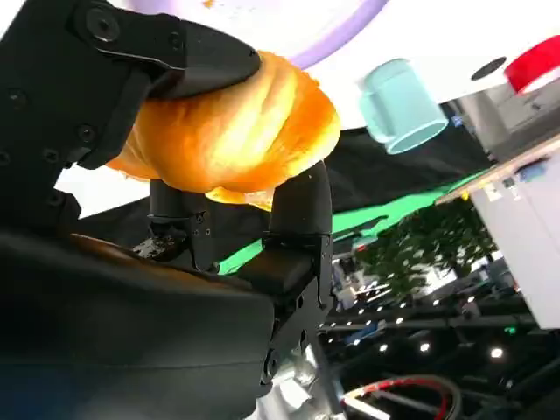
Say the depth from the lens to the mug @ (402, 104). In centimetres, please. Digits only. 40.1
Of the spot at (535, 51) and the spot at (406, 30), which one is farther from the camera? spot at (535, 51)
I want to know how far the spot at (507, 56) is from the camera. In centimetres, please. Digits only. 54.8
